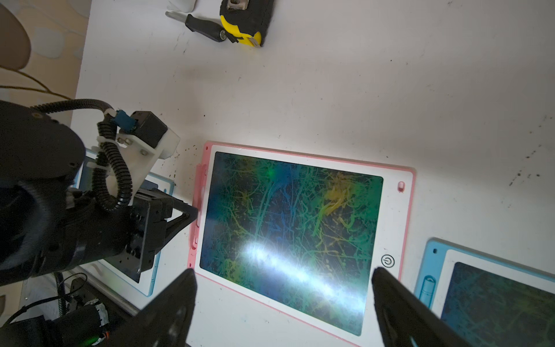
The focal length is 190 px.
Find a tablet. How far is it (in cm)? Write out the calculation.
Pixel: (301, 222)
Opposite edges: (193, 231), (402, 259)
Span in the image = sqrt((402 - 193)**2 + (259 - 231)**2) = 211 px
Real span ~ 28.0 cm
Depth = focal length * real span / span in the image = 190 * 28.0 / 211 = 25.2 cm
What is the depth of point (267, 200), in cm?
26.1
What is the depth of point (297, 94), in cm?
25.7
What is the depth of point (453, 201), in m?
0.195
